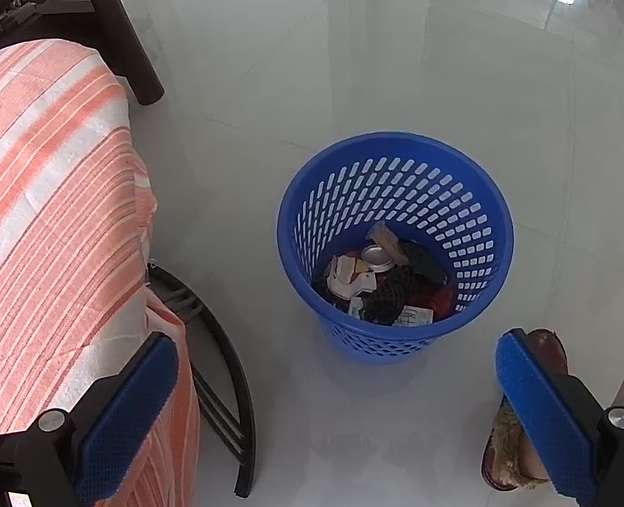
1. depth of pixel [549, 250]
0.619 metres.
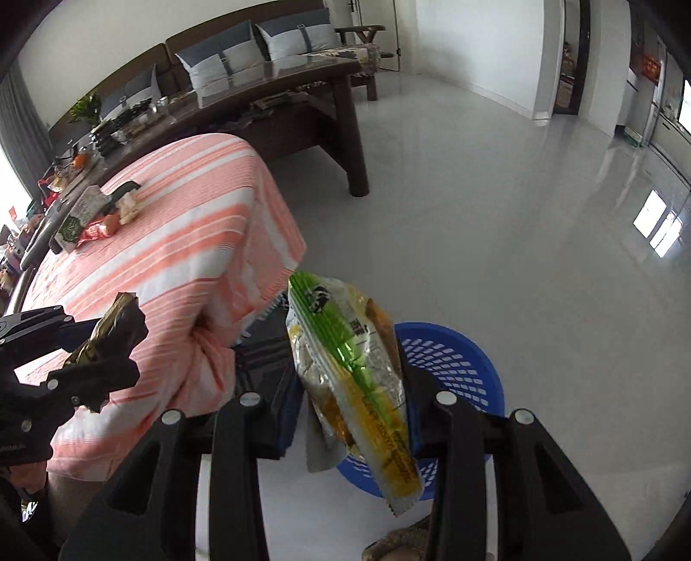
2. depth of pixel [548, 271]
0.655 metres.
